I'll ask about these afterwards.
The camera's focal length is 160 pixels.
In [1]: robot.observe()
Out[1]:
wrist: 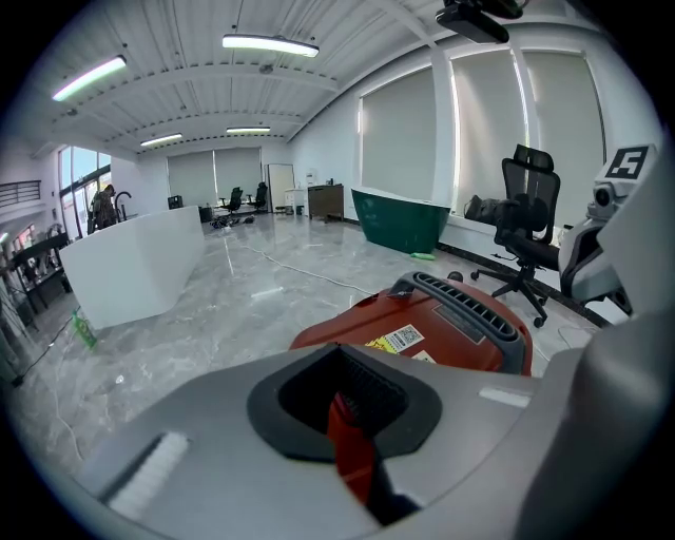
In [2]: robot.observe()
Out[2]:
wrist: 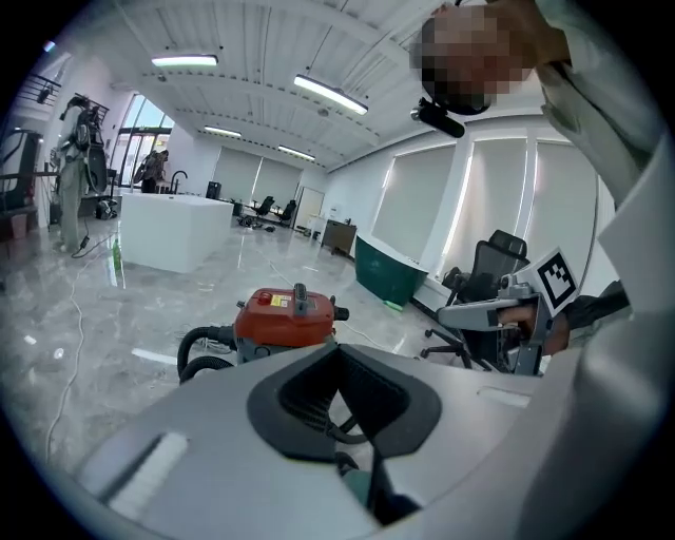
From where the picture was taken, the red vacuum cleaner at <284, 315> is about 390 millimetres away.
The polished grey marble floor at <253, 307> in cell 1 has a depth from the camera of 797 millimetres.
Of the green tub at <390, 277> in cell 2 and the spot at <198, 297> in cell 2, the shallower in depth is the spot at <198, 297> in cell 2.
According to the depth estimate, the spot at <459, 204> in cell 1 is 1611 millimetres from the camera.
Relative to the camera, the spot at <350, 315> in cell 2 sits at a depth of 1330 millimetres.
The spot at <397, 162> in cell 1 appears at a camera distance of 2113 millimetres.
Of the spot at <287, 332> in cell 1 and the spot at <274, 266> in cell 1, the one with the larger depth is the spot at <274, 266> in cell 1.
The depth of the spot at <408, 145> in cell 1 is 1852 millimetres.
